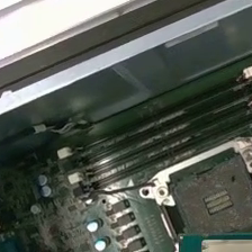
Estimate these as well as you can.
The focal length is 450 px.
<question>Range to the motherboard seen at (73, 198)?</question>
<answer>351 mm.</answer>
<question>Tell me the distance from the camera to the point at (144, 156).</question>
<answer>341 mm.</answer>
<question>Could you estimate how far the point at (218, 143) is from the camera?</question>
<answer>329 mm.</answer>
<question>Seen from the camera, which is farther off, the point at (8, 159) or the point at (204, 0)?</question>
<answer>The point at (8, 159).</answer>
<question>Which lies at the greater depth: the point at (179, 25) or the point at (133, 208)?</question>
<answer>The point at (133, 208).</answer>
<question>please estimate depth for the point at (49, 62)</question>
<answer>203 mm.</answer>
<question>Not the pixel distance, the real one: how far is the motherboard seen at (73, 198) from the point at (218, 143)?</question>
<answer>117 mm.</answer>
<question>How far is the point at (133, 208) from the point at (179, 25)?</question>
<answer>182 mm.</answer>
